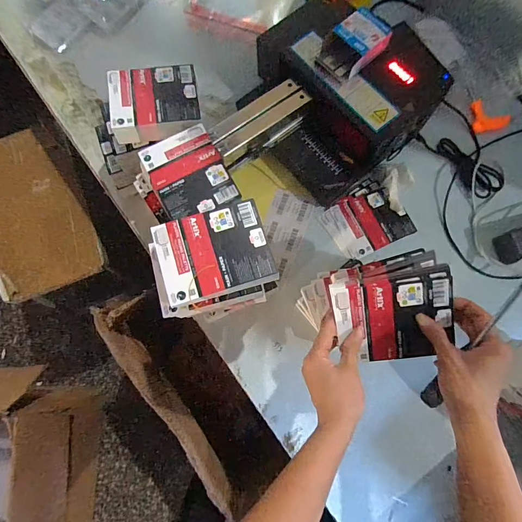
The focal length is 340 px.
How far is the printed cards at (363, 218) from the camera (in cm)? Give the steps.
Edges: (335, 245), (405, 211)
Actual span ≈ 13.9 cm
Apparent span = sqrt((405 - 335)^2 + (245 - 211)^2) = 78 px
Distance from the camera = focal length * actual span / apparent span = 340 * 13.9 / 78 = 60.6 cm
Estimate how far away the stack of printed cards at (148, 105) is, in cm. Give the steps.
Edges: (108, 105), (199, 105)
Actual span ≈ 13.8 cm
Apparent span = 199 - 108 = 91 px
Distance from the camera = focal length * actual span / apparent span = 340 * 13.8 / 91 = 51.6 cm
